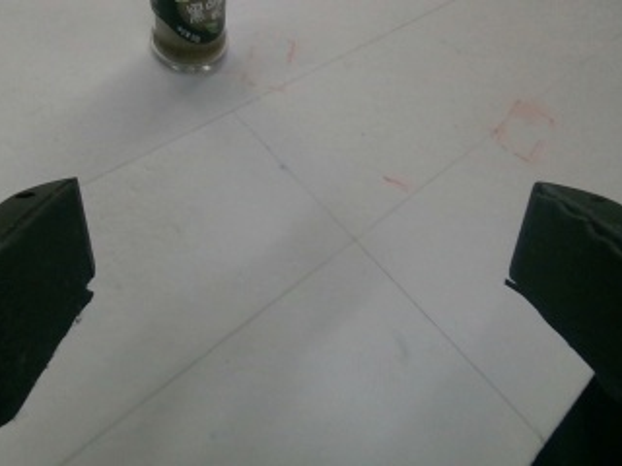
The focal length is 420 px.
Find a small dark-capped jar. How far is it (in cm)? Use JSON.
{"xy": [187, 32], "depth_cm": 20.6}
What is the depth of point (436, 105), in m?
0.241
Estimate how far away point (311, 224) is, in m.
0.192
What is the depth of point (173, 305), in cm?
16.4
